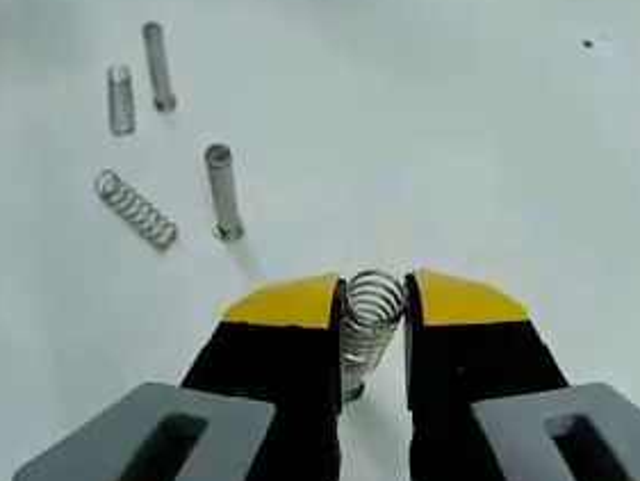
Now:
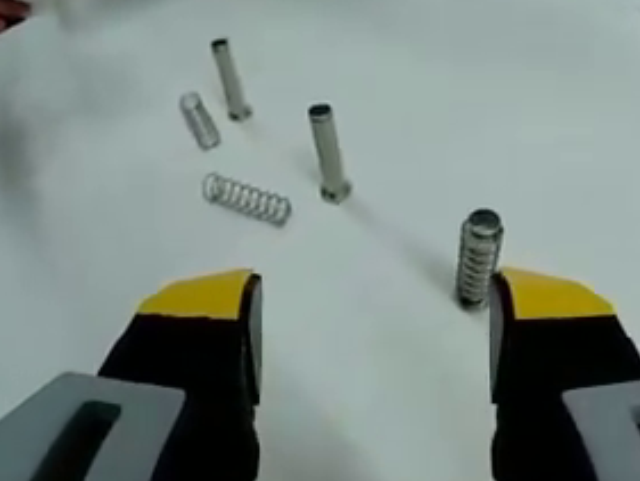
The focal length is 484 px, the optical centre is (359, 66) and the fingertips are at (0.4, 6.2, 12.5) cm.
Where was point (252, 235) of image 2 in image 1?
[134, 251]
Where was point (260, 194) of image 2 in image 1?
[150, 210]
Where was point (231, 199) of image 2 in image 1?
[121, 203]
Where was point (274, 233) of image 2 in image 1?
[154, 256]
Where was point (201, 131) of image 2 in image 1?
[118, 112]
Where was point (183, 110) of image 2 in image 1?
[109, 82]
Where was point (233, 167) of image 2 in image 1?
[134, 169]
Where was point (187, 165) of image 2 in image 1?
[94, 148]
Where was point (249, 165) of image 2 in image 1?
[153, 168]
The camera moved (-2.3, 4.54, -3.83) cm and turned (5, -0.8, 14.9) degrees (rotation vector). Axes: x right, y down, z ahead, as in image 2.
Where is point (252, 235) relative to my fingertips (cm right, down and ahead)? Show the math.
Match in image 1: (134, 251)
Lens distortion: too large to triangulate
Estimated depth ≈ 23.5 cm
Right of the camera ≈ -5.6 cm
Down from the camera ≈ 8.8 cm
Offset = (right, down, depth) − fingertips = (-5.6, 8.8, 23.5) − (0.4, 6.2, 12.5) = (-6.0, 2.6, 11.0) cm
Would the fingertips close on that exact spot? no
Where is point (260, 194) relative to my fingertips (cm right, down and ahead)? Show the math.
Match in image 1: (150, 210)
Lens distortion: too large to triangulate
Estimated depth ≈ 24.9 cm
Right of the camera ≈ -5.3 cm
Down from the camera ≈ 6.9 cm
Offset = (right, down, depth) − fingertips = (-5.3, 6.9, 24.9) − (0.4, 6.2, 12.5) = (-5.7, 0.7, 12.4) cm
Would the fingertips close on that exact spot? no
